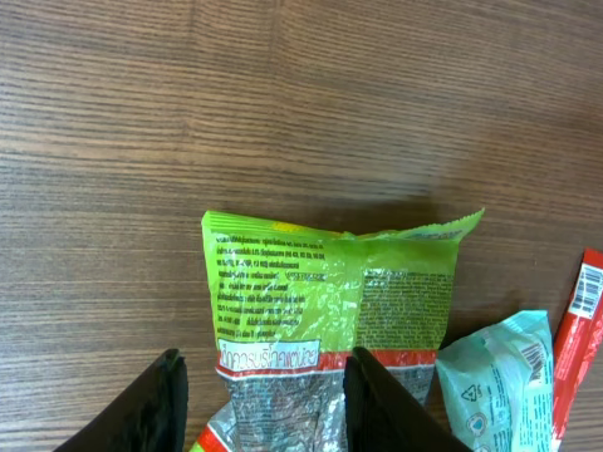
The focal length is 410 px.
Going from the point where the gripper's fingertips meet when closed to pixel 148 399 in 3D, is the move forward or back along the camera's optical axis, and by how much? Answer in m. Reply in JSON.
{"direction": "back", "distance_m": 0.028}

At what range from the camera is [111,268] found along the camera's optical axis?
0.178 meters

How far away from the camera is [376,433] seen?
73 millimetres

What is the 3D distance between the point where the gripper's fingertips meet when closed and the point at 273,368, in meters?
0.084

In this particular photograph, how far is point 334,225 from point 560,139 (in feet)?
0.493

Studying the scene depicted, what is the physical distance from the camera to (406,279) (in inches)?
8.04

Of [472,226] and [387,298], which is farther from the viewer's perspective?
[472,226]

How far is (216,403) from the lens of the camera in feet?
0.682

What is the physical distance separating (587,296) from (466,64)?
16.8cm

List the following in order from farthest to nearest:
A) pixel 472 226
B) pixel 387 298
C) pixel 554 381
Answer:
1. pixel 554 381
2. pixel 472 226
3. pixel 387 298

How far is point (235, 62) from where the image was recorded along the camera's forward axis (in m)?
0.181

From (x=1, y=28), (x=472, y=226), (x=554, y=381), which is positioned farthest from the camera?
(x=554, y=381)

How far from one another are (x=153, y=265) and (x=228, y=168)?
0.057 m

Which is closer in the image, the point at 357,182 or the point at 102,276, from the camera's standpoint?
the point at 102,276

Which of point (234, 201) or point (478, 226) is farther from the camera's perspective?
point (478, 226)

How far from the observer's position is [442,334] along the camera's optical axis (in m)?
0.216

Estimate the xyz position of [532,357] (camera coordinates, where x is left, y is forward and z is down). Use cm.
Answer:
(-13.0, 24.1, 7.5)

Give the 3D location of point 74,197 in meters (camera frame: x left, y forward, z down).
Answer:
(0.098, 0.168, -0.012)

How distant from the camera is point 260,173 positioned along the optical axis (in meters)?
0.194

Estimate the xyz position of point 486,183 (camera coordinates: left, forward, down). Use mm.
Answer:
(-104, 239, -24)

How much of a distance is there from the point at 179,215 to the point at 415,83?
0.136 m

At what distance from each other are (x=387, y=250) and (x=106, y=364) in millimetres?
144

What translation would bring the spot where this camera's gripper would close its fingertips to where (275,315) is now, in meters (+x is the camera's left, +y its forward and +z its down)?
(0.002, 0.079, 0.004)

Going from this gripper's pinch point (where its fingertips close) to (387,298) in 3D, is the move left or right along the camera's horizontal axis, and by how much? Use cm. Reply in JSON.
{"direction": "right", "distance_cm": 5.0}

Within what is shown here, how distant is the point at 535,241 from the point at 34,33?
0.931 feet

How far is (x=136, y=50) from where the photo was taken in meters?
0.166

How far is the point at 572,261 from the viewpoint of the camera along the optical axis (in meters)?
0.273
